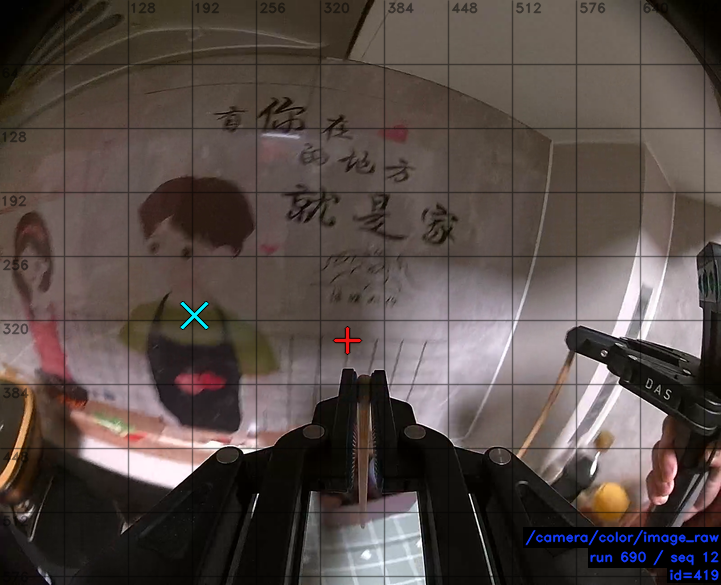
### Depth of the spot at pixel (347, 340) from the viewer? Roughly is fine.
From the viewpoint of this photo, the spot at pixel (347, 340) is 39 cm away.

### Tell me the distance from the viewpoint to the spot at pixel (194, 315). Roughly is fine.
Along the camera's viewing axis, the spot at pixel (194, 315) is 33 cm out.

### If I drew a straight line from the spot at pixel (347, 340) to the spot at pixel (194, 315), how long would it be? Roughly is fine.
distance from the spot at pixel (347, 340) to the spot at pixel (194, 315) is roughly 22 cm

